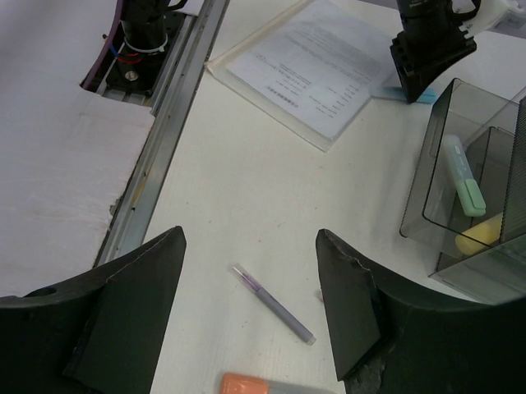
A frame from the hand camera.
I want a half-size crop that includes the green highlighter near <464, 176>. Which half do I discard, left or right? left
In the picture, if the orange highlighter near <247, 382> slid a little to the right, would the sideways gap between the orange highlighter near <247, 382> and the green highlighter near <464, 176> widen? no
